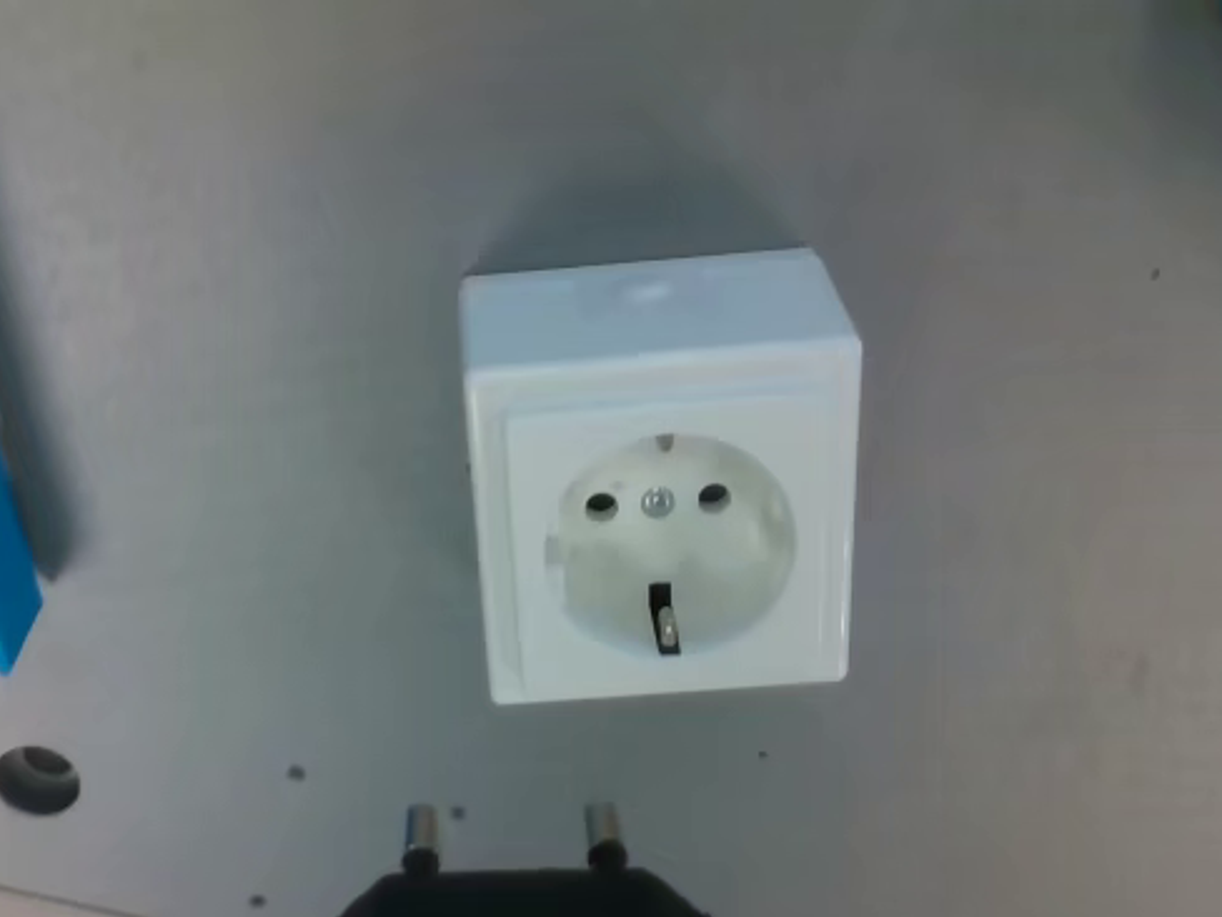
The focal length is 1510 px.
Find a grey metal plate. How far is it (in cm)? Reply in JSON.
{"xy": [224, 206], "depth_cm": 26.6}
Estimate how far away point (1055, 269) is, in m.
0.272
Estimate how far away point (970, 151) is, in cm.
26.2
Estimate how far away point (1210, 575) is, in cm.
30.1
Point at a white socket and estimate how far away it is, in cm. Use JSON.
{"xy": [664, 407], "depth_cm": 23.2}
